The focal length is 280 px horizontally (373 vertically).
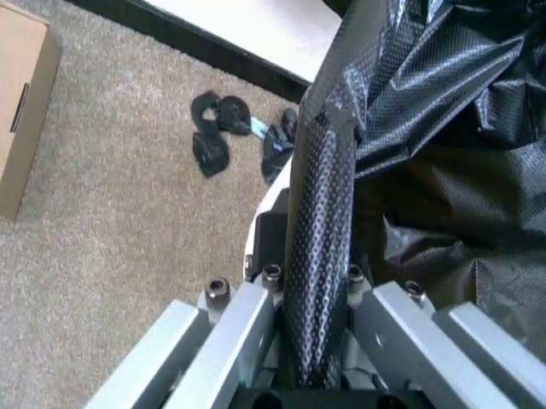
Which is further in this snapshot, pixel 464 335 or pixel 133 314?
pixel 133 314

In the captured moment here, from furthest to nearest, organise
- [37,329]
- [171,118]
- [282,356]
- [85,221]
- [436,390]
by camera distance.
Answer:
1. [171,118]
2. [85,221]
3. [37,329]
4. [282,356]
5. [436,390]

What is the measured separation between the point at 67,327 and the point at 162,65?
319mm

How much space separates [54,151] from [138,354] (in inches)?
15.86

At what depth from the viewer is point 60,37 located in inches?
15.61

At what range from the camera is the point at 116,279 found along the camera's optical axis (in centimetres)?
37.2

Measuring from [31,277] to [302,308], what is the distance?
38.7cm

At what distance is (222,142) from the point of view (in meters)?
0.479

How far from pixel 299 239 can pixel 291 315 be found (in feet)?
0.061

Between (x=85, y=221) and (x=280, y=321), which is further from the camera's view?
(x=85, y=221)

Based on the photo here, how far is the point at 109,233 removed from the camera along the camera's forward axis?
1.241 feet

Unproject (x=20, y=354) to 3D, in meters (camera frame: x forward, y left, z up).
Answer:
(0.315, 0.285, -0.126)

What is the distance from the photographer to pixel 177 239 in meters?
0.417

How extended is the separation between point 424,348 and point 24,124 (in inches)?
16.66

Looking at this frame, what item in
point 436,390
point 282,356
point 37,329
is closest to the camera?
point 436,390

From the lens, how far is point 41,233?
1.129 feet

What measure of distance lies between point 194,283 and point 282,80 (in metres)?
0.319

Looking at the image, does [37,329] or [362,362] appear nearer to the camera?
[362,362]

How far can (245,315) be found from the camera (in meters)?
0.077

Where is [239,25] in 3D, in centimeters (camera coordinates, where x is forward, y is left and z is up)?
(44.2, 5.0, 21.8)

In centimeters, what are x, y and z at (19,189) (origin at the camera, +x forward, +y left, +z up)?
(33.1, 30.2, 1.6)

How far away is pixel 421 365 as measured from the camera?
6.6cm

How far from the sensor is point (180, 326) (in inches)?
2.98
